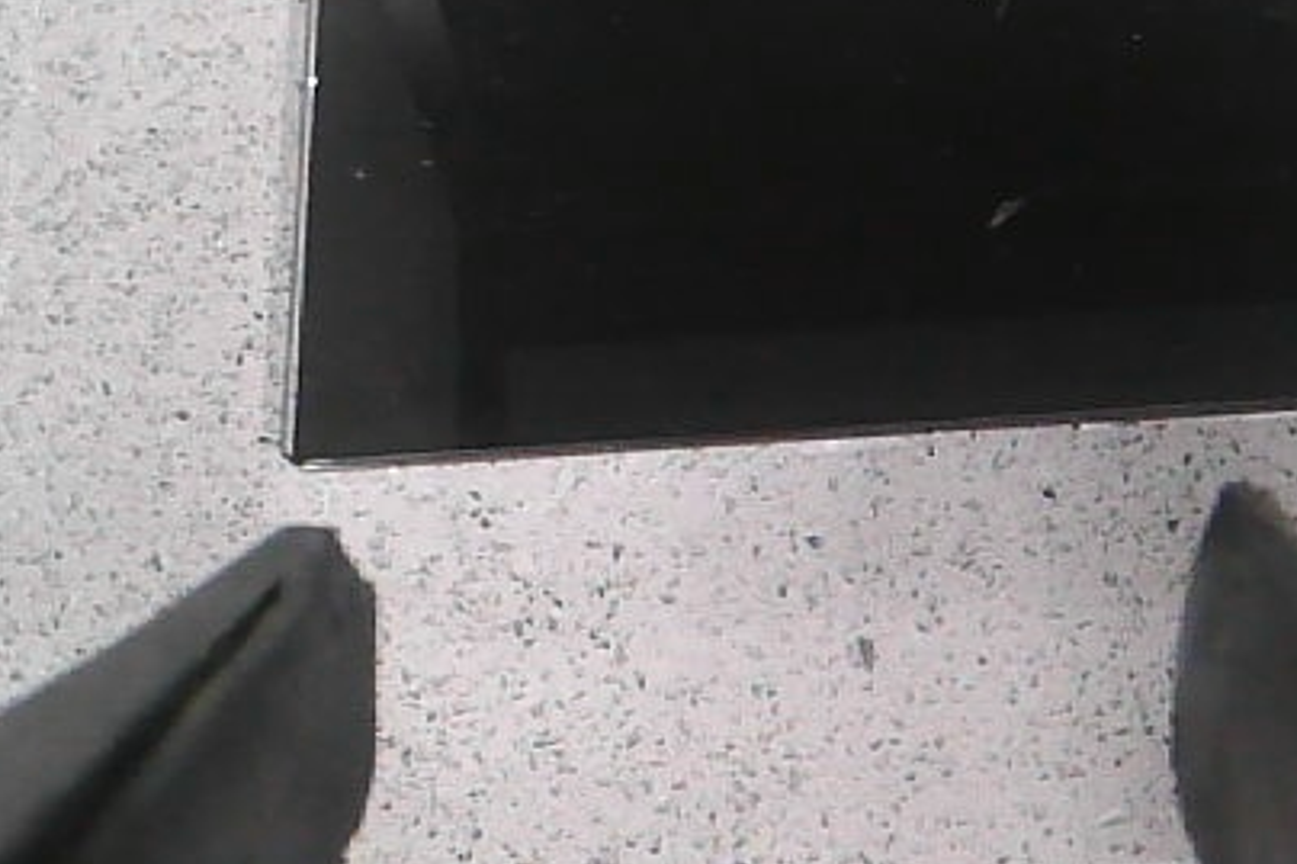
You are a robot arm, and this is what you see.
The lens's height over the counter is thirty centimetres.
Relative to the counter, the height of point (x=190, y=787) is twenty-one centimetres.
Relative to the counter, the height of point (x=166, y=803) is twenty-one centimetres.
